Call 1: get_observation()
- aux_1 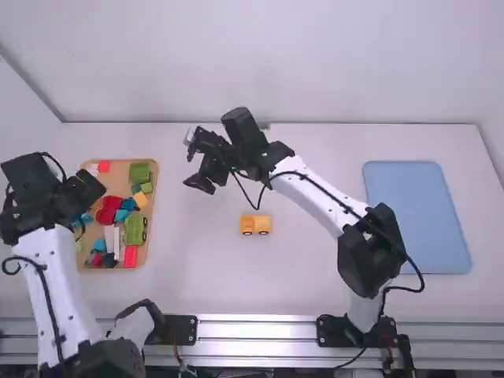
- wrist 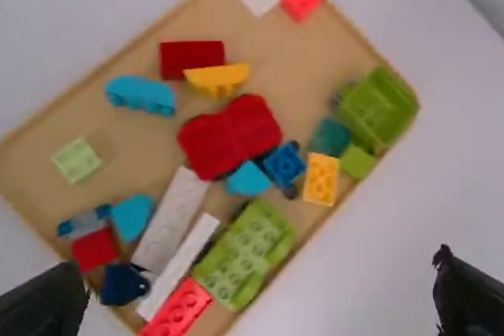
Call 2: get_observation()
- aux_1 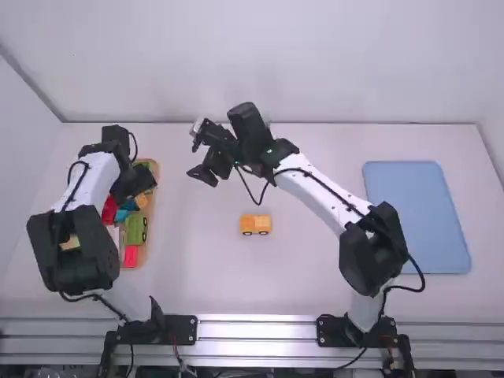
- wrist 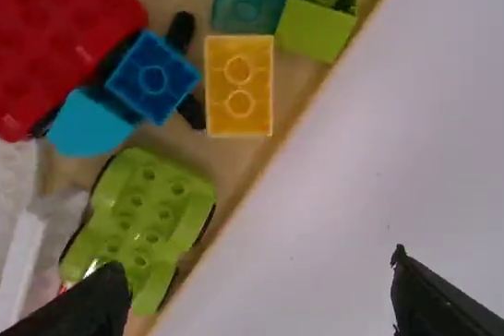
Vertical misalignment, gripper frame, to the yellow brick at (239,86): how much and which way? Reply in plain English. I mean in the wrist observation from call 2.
Roughly 2.2 centimetres up.
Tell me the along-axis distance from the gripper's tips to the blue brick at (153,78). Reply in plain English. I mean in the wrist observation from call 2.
9.7 centimetres more.
